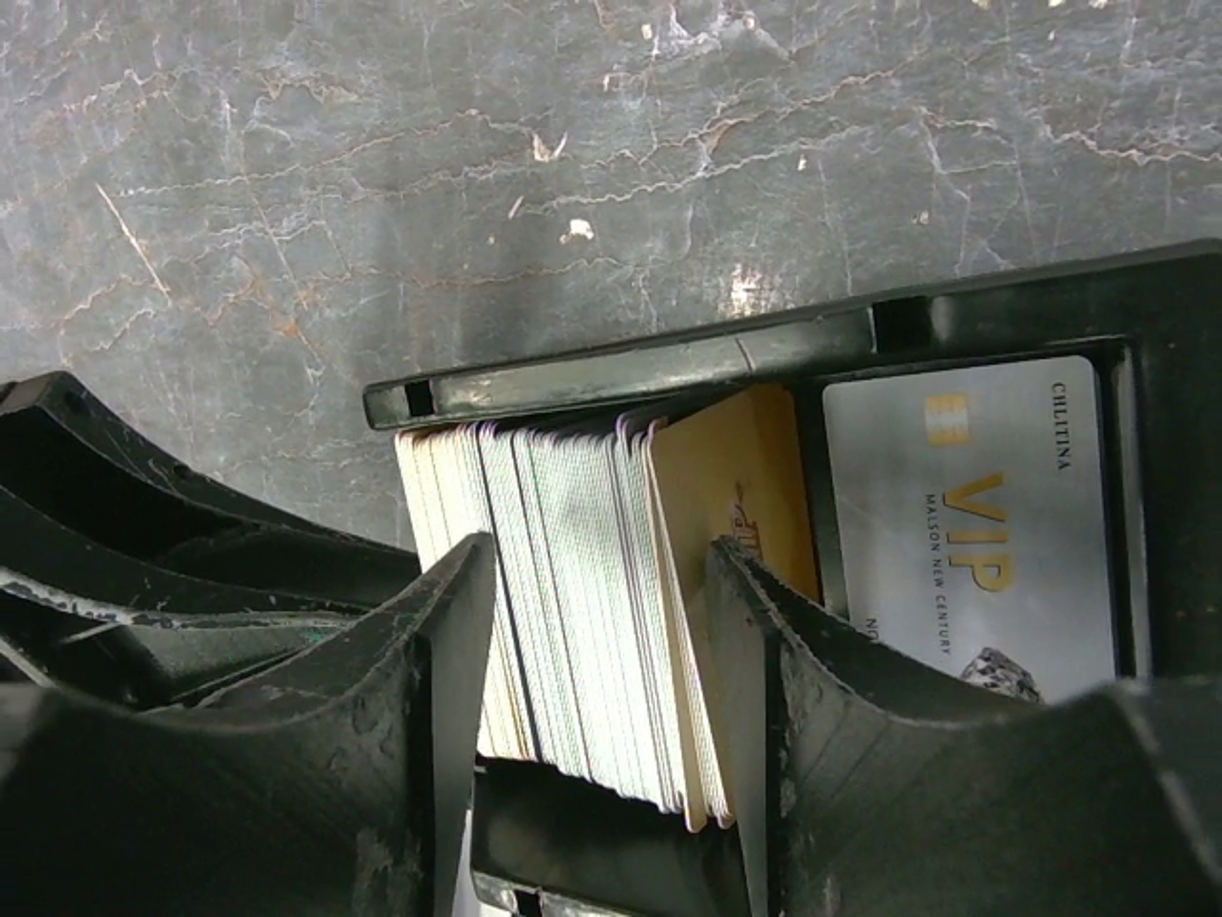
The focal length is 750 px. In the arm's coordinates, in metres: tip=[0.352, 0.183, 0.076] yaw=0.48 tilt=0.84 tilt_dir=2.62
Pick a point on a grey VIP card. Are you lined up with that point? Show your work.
Grey VIP card: pixel (974, 518)
Where the gripper would land if lowered straight down: (618, 538)
Gap right in the picture ≈ 0.064 m
Gap up in the picture ≈ 0.002 m
Picture right, in the arm's axes = (cos(yaw), sin(yaw)) = (cos(0.48), sin(0.48)) = (0.887, 0.462)
Picture up, in the arm's axes = (-sin(yaw), cos(yaw)) = (-0.462, 0.887)
Move = gap right × picture right + gap up × picture up = 0.064 × (0.887, 0.462) + 0.002 × (-0.462, 0.887) = (0.056, 0.031) m
Target = tip + move = (0.352, 0.183) + (0.056, 0.031) = (0.408, 0.214) m
Length of the move = √(0.056² + 0.031²) = 0.064 m
Lined up (within 0.02 m)? 0.064 ≥ 0.02, so no
